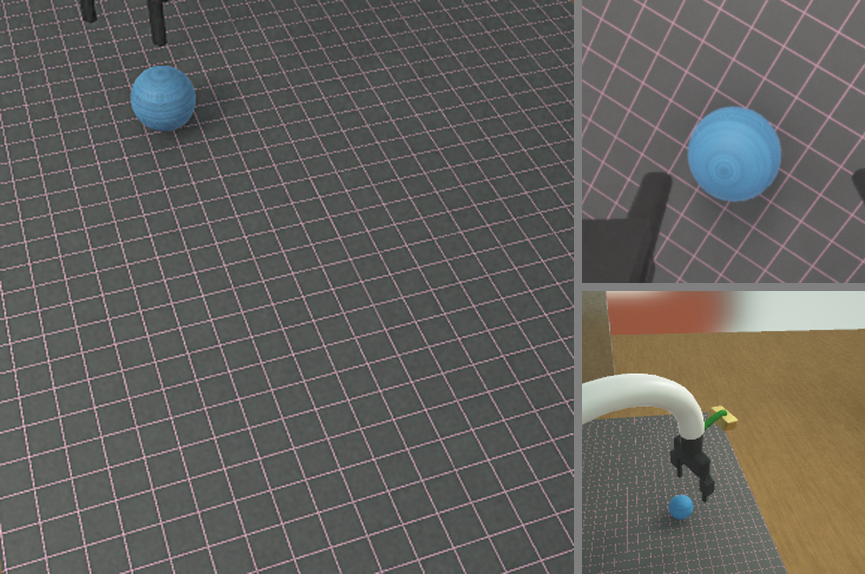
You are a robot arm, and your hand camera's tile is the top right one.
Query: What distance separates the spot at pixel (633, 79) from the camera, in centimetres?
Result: 26 cm
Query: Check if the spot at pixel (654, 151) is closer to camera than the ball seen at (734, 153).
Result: no
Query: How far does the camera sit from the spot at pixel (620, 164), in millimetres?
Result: 281 mm
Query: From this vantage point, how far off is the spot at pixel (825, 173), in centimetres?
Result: 25 cm
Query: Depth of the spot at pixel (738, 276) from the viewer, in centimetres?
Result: 29 cm
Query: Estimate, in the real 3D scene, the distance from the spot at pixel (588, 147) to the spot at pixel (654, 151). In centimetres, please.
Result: 5 cm
